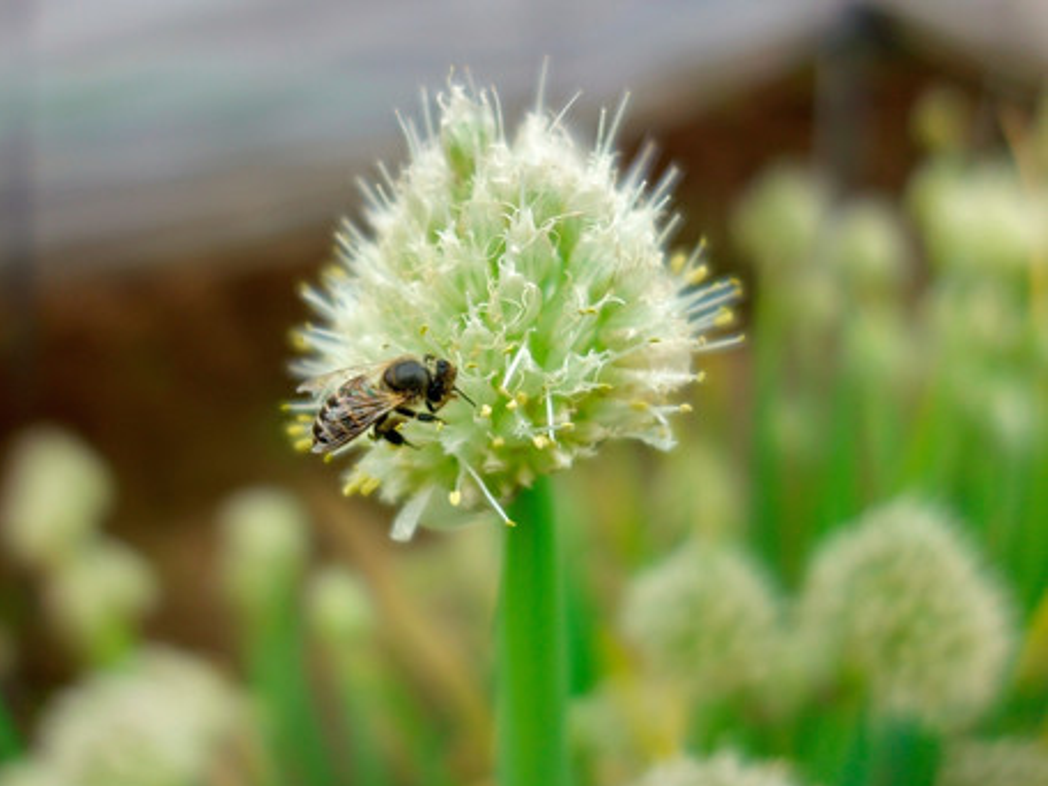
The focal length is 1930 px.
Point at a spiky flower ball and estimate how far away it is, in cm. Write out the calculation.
Pixel: (509, 306)
Endpoints: (366, 490), (637, 164)
Span in pixels = √((637 − 366)² + (490 − 164)²) = 424 px
Real span ≈ 3.2 cm
Depth = focal length × real span ÷ span in pixels = 1930 × 3.2 ÷ 424 = 14.6 cm
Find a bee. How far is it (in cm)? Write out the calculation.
Pixel: (382, 401)
Endpoints: (311, 428), (456, 375)
Span in pixels = √((456 − 311)² + (428 − 375)²) = 154 px
Real span ≈ 1.2 cm
Depth = focal length × real span ÷ span in pixels = 1930 × 1.2 ÷ 154 = 15.0 cm
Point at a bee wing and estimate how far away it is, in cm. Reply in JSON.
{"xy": [350, 414], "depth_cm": 15.8}
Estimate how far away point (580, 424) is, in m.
0.145
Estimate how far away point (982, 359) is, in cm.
27.6
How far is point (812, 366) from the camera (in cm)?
37.5
